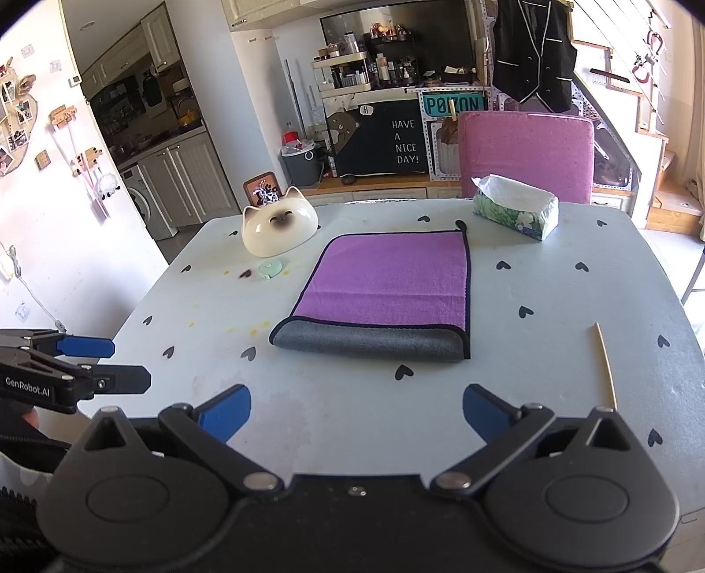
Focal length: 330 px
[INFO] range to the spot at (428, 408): 15.5 in
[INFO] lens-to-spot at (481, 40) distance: 51.9 in
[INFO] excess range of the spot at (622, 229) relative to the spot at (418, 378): 4.8 in
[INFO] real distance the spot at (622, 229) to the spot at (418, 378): 23.3 in
